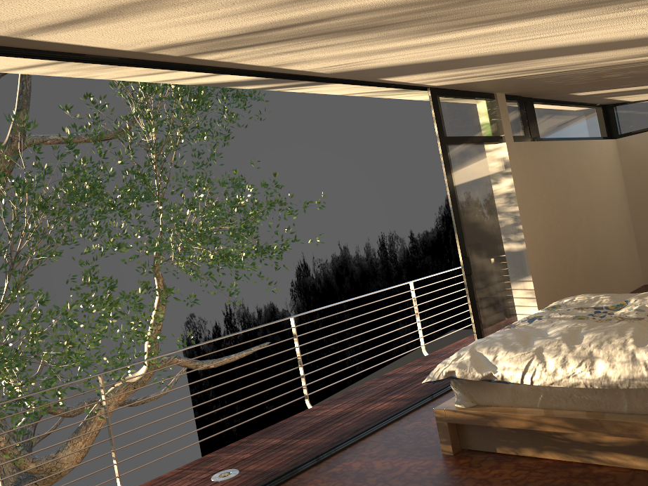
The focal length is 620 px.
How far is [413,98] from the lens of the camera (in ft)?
20.4

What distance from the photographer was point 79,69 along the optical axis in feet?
12.0

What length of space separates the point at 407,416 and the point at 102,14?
10.7 feet

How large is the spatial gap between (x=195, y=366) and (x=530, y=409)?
973 cm

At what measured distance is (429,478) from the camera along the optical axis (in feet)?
10.9

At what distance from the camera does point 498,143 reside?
19.4ft

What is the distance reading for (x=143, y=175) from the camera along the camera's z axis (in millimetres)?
8476

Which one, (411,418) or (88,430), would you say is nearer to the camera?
(411,418)

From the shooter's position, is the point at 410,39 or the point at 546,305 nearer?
the point at 410,39

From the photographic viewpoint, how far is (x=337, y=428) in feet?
14.7

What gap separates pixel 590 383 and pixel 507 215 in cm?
310

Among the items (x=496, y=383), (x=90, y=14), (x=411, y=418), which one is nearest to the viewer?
(x=90, y=14)

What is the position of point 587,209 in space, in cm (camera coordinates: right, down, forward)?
(310, -39, 710)

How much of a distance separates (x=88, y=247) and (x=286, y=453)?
5.93 metres

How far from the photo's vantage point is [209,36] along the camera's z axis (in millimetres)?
2927

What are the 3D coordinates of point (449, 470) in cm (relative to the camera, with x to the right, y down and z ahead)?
(68, 123, 336)

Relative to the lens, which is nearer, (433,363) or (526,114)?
(433,363)

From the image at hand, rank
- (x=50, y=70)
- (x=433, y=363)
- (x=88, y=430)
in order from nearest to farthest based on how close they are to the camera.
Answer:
(x=50, y=70), (x=433, y=363), (x=88, y=430)

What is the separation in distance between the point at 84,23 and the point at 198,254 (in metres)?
5.09

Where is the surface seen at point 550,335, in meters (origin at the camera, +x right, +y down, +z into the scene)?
(1.28, 0.52, 3.46)

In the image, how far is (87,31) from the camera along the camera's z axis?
2.72 meters

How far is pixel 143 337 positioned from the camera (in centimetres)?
781

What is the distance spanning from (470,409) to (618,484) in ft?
2.84
